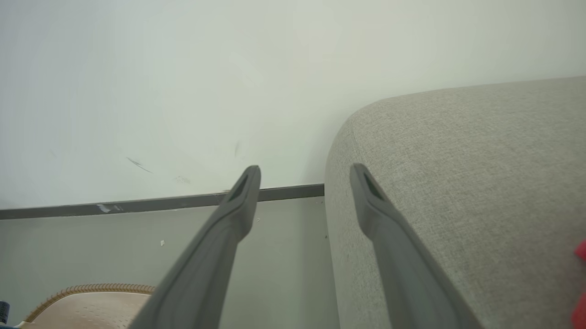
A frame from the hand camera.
how far away is the spot at pixel column 377, row 115 from the camera in this shot
Use m. Number only.
0.278
Could you estimate how far the dark skirting strip near column 160, row 203 is from the camera, in m? Number only.
0.631
How far does the camera sit from the pale wall near column 229, row 68, in m? Number only.
0.395
Tell me the distance from the viewpoint to the spot at pixel column 52, row 212. Use m. Number only.
0.663
How far does the camera sit from the spot at pixel column 349, row 296, in m? Number only.
0.201
What distance is the spot at pixel column 550, row 166 from the camera at, in m? Number only.
0.154
Compared with the spot at pixel column 323, row 60, is the spot at pixel column 283, row 243 closer to the camera? Reply YES or NO.
NO
How far apart are the spot at pixel column 283, row 243 and the pale wall near column 229, row 68 in real space, point to point, in m? Number only.
0.388
